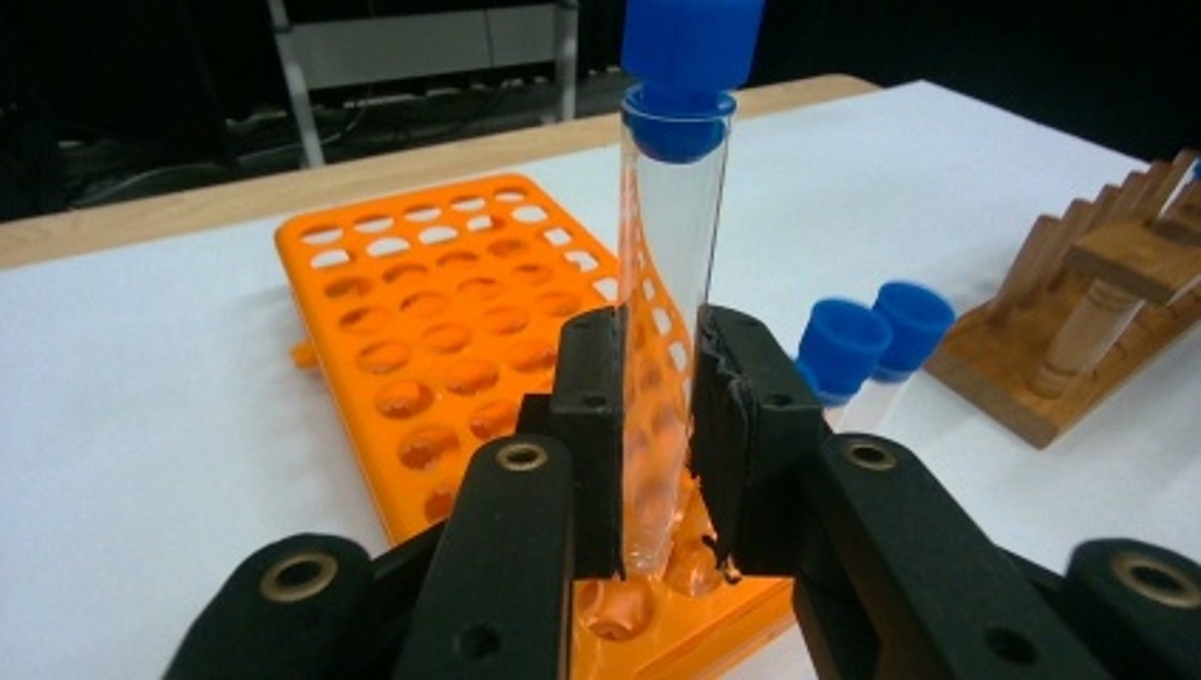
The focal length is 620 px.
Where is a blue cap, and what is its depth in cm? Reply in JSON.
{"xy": [848, 332], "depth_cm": 12.4}
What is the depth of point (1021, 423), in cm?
26.4
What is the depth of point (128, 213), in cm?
38.9
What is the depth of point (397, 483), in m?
0.172
